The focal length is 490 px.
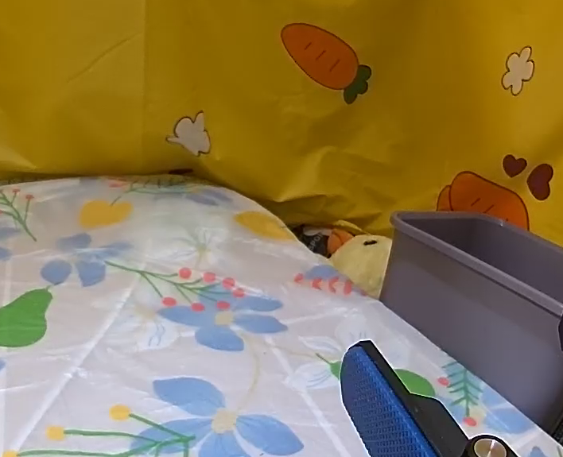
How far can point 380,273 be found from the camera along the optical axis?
23.71 inches

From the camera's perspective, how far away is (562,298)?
502mm

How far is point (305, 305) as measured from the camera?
1.438ft

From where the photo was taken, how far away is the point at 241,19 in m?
0.626

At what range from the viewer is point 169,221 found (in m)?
0.523

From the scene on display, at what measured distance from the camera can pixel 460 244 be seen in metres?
0.564

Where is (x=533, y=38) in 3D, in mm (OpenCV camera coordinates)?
(373, -254, 580)

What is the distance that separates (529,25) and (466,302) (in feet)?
1.457

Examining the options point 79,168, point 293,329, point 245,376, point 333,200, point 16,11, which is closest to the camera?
point 245,376

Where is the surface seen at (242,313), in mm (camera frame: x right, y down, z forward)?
(-32, 73, 411)

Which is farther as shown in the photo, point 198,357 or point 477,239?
point 477,239

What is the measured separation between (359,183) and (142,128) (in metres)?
0.396

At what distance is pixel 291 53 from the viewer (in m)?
0.679

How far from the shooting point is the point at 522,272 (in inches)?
21.56

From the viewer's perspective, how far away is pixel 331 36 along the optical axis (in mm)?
686

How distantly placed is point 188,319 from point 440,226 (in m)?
0.298

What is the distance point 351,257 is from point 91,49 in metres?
0.409

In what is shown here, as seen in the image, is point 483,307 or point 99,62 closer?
point 483,307

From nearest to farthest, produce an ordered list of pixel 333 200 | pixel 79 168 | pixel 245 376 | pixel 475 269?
pixel 245 376 → pixel 475 269 → pixel 79 168 → pixel 333 200

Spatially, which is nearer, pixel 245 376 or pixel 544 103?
pixel 245 376

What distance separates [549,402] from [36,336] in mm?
402

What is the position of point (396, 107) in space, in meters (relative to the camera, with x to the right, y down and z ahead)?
(0.197, -0.194, 0.772)

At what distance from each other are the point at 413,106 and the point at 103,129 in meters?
0.493
